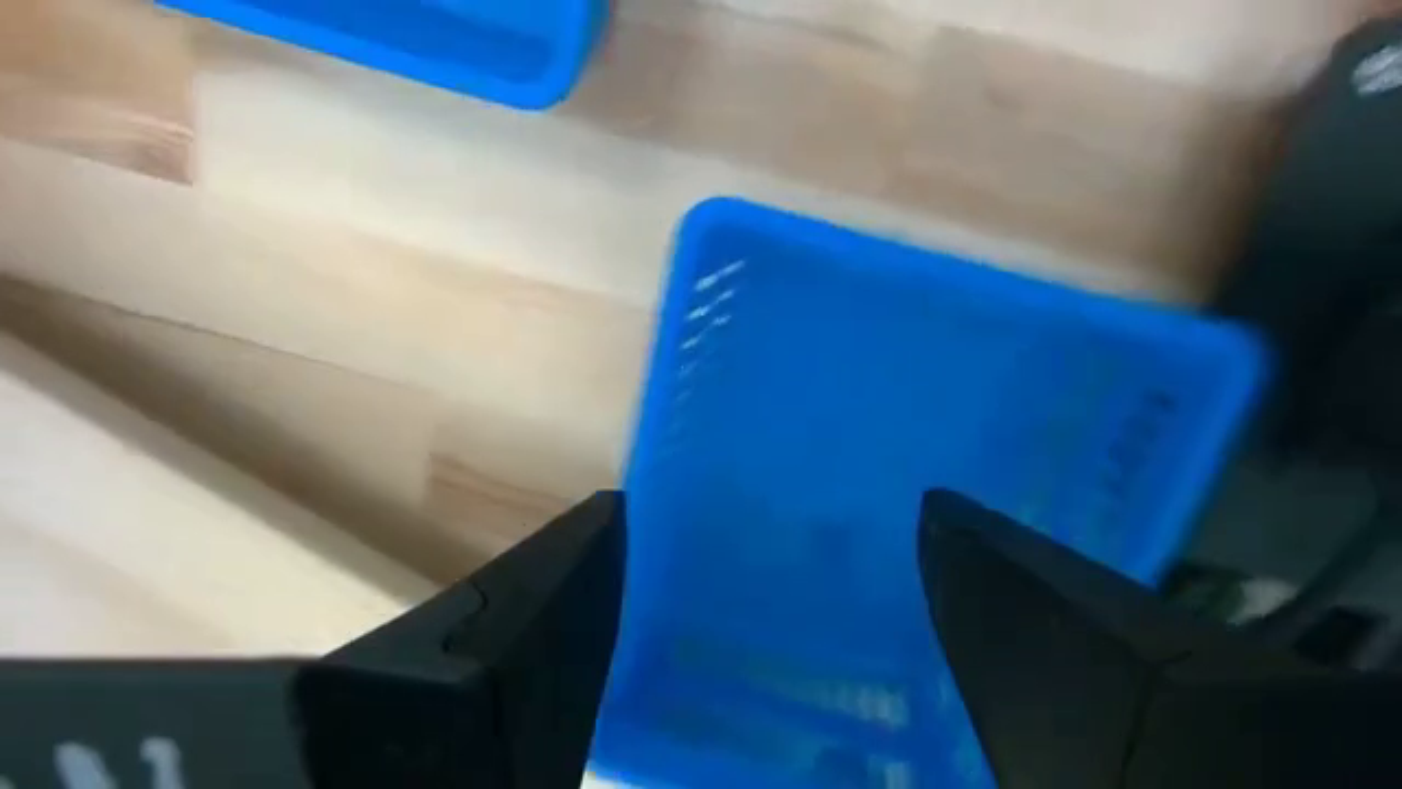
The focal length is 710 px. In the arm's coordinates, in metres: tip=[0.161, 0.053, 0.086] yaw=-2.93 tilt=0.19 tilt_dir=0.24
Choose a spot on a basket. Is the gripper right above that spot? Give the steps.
Basket: at (879, 371)
Going straight down, the gripper lands at: (808, 341)
Error right in the picture ≈ 0.021 m
Error up in the picture ≈ -0.008 m
Picture right, in the arm's axes = (cos(yaw), sin(yaw)) = (cos(-2.93), sin(-2.93)) = (-0.978, -0.210)
Picture up, in the arm's axes = (-sin(yaw), cos(yaw)) = (0.210, -0.978)
Move = error right × picture right + error up × picture up = 0.021 × (-0.978, -0.210) + (-0.008) × (0.210, -0.978) = (-0.022, 0.003) m
Goal = tip + move = (0.161, 0.053) + (-0.022, 0.003) = (0.139, 0.056) m
Length of the move = √((-0.022)² + 0.003²) = 0.022 m
Lined up (within 0.02 m)? 0.022 ≥ 0.02, so no
